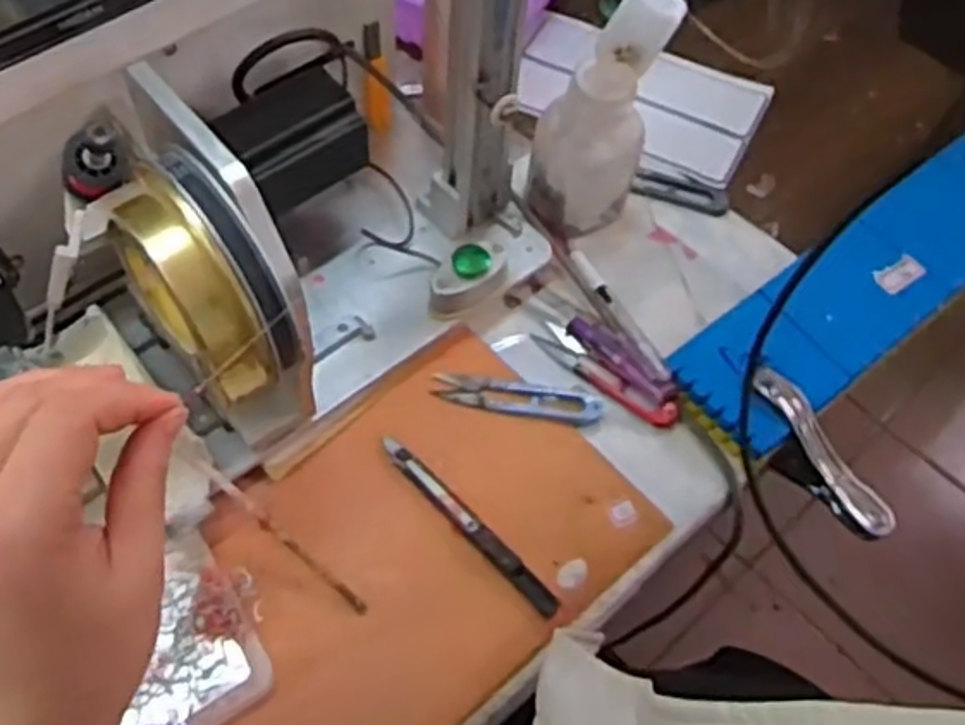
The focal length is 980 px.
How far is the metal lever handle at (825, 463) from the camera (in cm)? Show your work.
Opposite edges: (758, 369), (886, 537)
Physical span across the view ≈ 12.3 cm
Apparent span = √((886 − 758)² + (537 − 369)²) = 211 px
Distance = focal length × physical span / apparent span = 980 × 12.3 / 211 = 57.1 cm
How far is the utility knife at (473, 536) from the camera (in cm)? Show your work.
Opposite edges: (383, 438), (556, 613)
Physical span across the view ≈ 13.9 cm
Apparent span = √((556 − 383)² + (613 − 438)²) = 246 px
Distance = focal length × physical span / apparent span = 980 × 13.9 / 246 = 55.4 cm
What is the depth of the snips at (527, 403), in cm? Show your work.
Opposite edges: (436, 385), (602, 412)
Physical span across the view ≈ 10.3 cm
Apparent span = √((602 − 436)² + (412 − 385)²) = 168 px
Distance = focal length × physical span / apparent span = 980 × 10.3 / 168 = 60.1 cm
